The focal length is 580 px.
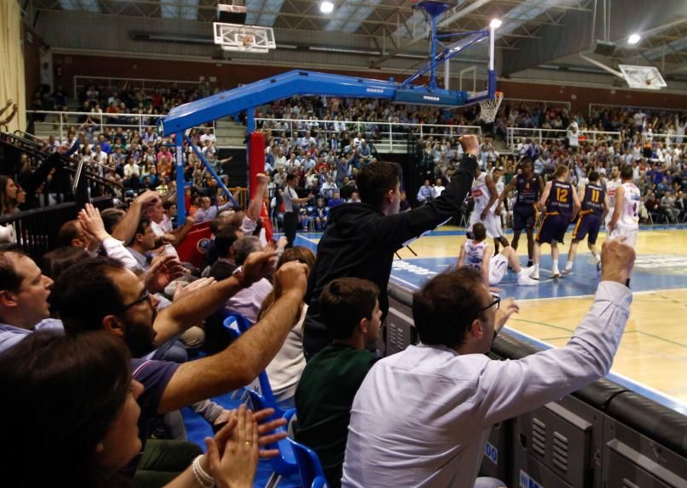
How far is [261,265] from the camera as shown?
6.78 feet

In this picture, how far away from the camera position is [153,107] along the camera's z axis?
23134 mm

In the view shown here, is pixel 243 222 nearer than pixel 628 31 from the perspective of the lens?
Yes

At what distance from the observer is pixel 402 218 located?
2.73 meters

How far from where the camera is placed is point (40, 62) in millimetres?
22423

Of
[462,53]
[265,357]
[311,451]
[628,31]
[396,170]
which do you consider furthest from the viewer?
[462,53]

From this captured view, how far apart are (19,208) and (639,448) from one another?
6264 millimetres

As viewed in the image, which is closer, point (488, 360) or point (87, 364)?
point (87, 364)

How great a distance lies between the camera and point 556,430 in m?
2.27

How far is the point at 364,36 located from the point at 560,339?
23.2 meters

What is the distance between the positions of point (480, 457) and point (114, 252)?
224 centimetres

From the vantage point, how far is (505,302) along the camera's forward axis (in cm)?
251

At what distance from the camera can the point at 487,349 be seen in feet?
6.94

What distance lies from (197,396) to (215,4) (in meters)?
23.4

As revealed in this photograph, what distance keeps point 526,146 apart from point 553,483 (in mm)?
22257

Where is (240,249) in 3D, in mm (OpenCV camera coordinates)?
(-734, 36, 4103)

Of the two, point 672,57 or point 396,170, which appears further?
point 672,57

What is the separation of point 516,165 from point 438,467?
20.0 metres

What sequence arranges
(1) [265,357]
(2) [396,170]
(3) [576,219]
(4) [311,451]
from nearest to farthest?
(1) [265,357] → (4) [311,451] → (2) [396,170] → (3) [576,219]

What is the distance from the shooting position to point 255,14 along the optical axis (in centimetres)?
2361

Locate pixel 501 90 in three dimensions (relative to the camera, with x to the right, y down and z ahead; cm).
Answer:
(786, -765, 2859)

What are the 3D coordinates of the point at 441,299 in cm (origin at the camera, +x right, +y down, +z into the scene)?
(32, 18, 190)

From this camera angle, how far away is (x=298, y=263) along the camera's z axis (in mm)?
2013
